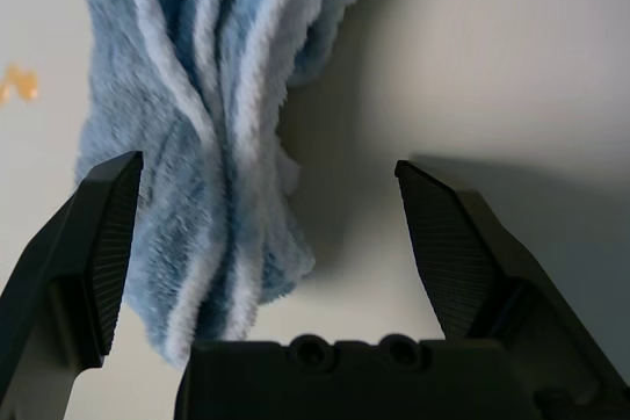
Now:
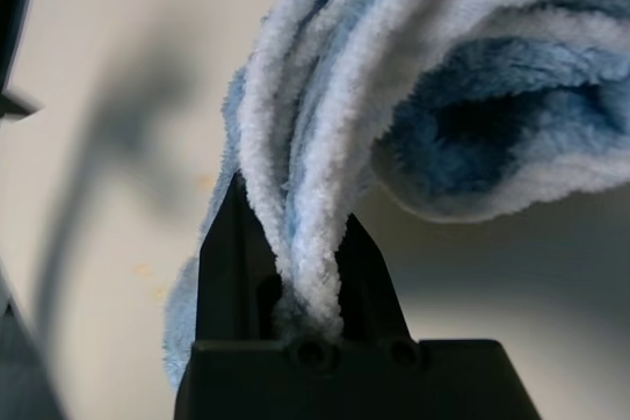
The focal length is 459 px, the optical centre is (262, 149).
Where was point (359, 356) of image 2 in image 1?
on the gripper
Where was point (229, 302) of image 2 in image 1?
on the gripper
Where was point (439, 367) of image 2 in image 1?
on the gripper
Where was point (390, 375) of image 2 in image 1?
on the gripper
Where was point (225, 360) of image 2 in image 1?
on the gripper
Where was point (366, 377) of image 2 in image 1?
on the gripper
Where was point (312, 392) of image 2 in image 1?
on the gripper
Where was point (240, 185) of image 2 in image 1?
on the gripper
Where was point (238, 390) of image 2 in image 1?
on the gripper
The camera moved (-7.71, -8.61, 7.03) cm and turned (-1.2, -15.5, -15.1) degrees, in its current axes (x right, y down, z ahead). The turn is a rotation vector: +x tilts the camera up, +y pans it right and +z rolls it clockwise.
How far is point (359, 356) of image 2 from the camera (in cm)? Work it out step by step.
Same point in image 1: it moves with the camera, so can't triangulate
Estimated depth ≈ 6.6 cm
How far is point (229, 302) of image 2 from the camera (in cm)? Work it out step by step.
Same point in image 1: it moves with the camera, so can't triangulate
Estimated depth ≈ 8.2 cm
